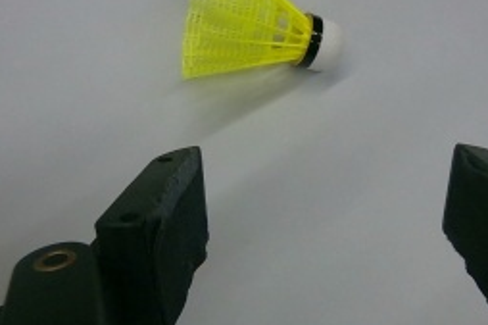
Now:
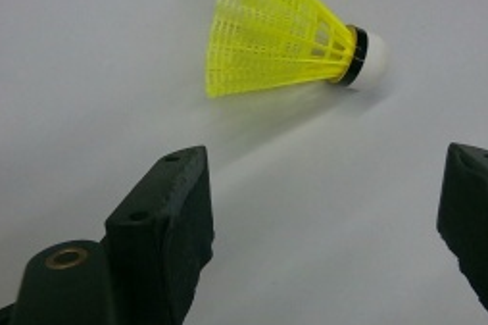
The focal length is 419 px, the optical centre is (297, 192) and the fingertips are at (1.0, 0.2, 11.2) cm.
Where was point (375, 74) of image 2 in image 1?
[331, 55]
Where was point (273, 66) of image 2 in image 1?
[241, 50]
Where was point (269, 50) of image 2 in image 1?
[234, 34]
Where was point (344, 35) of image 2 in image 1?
[302, 21]
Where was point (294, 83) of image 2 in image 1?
[260, 65]
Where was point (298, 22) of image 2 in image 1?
[260, 9]
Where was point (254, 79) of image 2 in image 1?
[224, 62]
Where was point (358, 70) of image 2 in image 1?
[315, 52]
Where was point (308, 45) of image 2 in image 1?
[269, 30]
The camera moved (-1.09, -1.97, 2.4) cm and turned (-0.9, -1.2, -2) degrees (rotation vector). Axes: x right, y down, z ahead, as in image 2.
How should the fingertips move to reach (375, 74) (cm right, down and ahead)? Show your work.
Same point in image 1: (331, 55)
Lens distortion: small
Without the rotation = (331, 55) rotated by (0.9, 1.2, 2) degrees = (345, 49)
Parallax in x = 345 - 375 = -30 px
Pixels from centre = 345 - 297 = 48 px
Depth = (focal length × move right - pixels from centre × move ahead) / parallax = (419 × (-1.09) - 48 × 2.4) / (-30) = (-456.71 - 115.2) / (-30) = -571.91 / (-30) = 19.1 cm
Right of the camera = (x - centre x) × depth / focal length = (375 - 297) × 19.1 / 419 = 3.6 cm
Down from the camera = (y - centre y) × depth / focal length = (74 - 192) × 19.1 / 419 = -5.4 cm
Offset = (right, down, depth) - fingertips = (3.6, -5.4, 19.1) - (1.0, 0.2, 11.2) = (2.6, -5.6, 7.9) cm
Between the fingers? no
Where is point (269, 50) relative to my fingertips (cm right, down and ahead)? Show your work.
Same point in image 1: (234, 34)
Lens distortion: small
Without the rotation = (234, 34) rotated by (0.9, 1.2, 2) degrees = (248, 25)
Parallax in y = 25 - 50 = -25 px
Pixels from centre = 25 - 192 = -167 px
Depth = (focal length × move down - pixels from centre × move ahead) / parallax = (419 × (-1.97) - (-167) × 2.4) / (-25) = (-825.43 - (-400.8)) / (-25) = -424.63 / (-25) = 17.0 cm
Right of the camera = (x - centre x) × depth / focal length = (269 - 297) × 17.0 / 419 = -1.1 cm
Down from the camera = (y - centre y) × depth / focal length = (50 - 192) × 17.0 / 419 = -5.8 cm
Offset = (right, down, depth) - fingertips = (-1.1, -5.8, 17.0) - (1.0, 0.2, 11.2) = (-2.1, -6.0, 5.8) cm
Between the fingers? no
